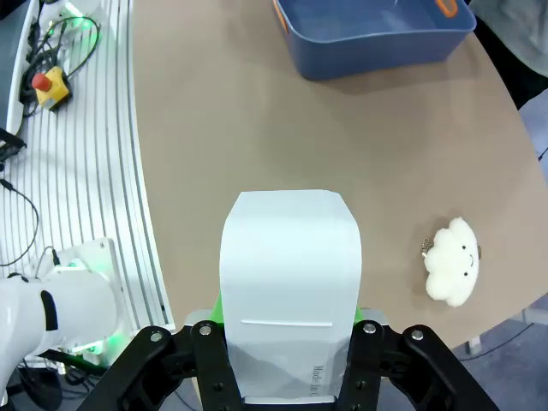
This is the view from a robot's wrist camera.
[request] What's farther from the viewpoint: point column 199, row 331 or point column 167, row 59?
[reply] point column 167, row 59
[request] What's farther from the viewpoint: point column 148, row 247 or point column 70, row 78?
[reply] point column 70, row 78
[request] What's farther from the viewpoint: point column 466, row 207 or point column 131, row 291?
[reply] point column 131, row 291
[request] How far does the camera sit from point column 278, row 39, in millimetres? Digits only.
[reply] 419
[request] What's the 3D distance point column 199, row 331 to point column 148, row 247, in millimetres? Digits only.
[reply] 475
